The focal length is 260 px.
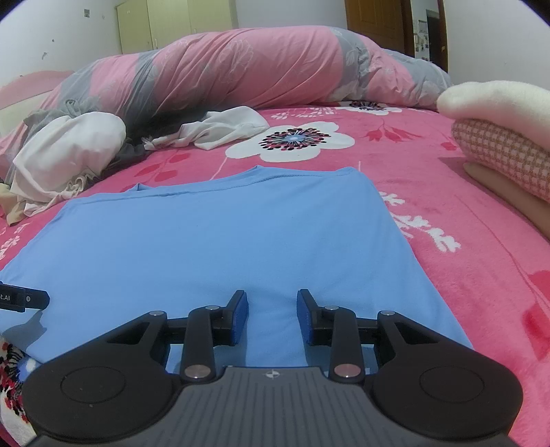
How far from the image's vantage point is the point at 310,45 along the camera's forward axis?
581 millimetres

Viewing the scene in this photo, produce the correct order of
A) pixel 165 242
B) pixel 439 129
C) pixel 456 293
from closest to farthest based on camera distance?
pixel 456 293 → pixel 165 242 → pixel 439 129

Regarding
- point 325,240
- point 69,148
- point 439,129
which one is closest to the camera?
point 325,240

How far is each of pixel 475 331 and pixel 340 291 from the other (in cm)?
9.6

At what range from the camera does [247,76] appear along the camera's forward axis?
1.991ft

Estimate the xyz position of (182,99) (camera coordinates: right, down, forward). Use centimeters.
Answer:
(-25.9, -38.9, 62.0)

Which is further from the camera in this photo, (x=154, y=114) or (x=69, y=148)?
(x=154, y=114)

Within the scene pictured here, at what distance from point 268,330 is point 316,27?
0.852 meters

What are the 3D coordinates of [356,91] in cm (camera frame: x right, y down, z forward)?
(27.0, -47.7, 71.4)

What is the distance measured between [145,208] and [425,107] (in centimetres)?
94.8

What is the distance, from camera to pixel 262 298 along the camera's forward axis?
162mm

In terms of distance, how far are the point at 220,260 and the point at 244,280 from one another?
0.033m

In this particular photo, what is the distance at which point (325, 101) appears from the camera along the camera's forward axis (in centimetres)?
72.3

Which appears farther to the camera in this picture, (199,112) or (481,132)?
(199,112)

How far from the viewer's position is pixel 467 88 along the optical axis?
0.256 metres

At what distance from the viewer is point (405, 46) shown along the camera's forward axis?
1780 millimetres

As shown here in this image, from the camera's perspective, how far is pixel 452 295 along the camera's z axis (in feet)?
0.468

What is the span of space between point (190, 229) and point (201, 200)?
0.203 ft

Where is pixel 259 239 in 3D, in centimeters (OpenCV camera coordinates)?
(-1.2, 0.1, 21.6)

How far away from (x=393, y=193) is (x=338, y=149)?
0.182 meters

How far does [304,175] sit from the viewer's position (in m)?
0.307

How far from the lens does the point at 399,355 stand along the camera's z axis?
59mm

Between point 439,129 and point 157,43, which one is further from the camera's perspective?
point 157,43
